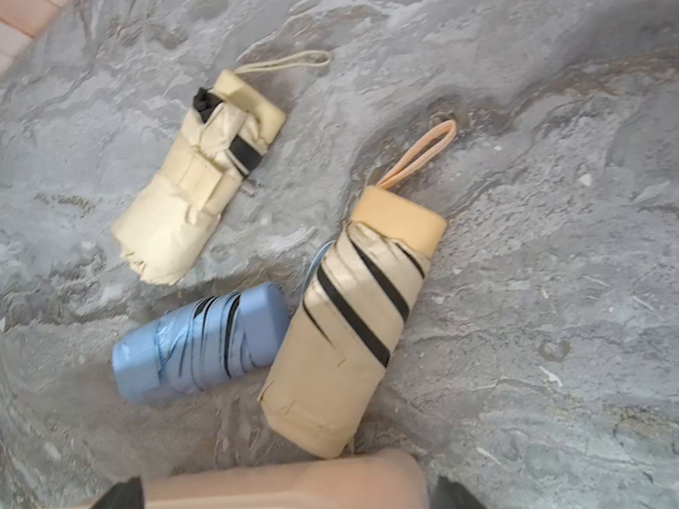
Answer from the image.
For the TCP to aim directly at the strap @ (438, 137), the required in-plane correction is 9.1 cm to the right and 4.8 cm up.
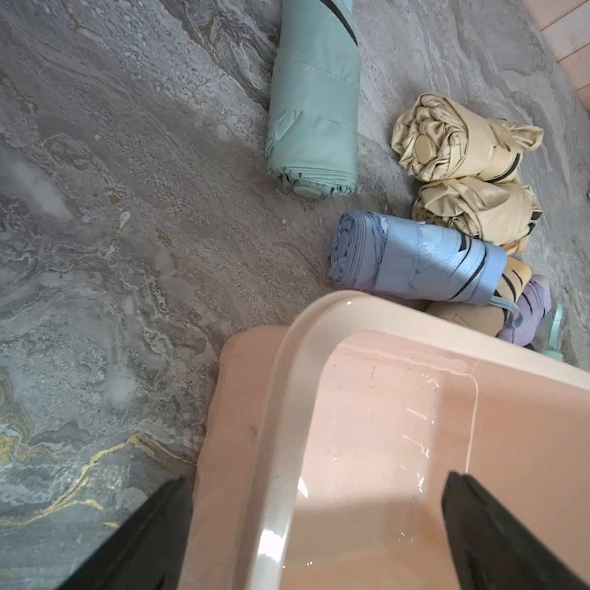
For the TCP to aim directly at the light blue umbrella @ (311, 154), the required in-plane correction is 0.4 cm to the left and 7.0 cm up.
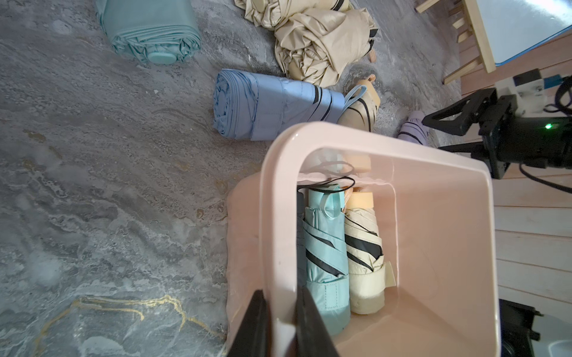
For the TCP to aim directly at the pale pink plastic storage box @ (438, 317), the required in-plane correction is 18.0 cm to the right and 14.3 cm down.
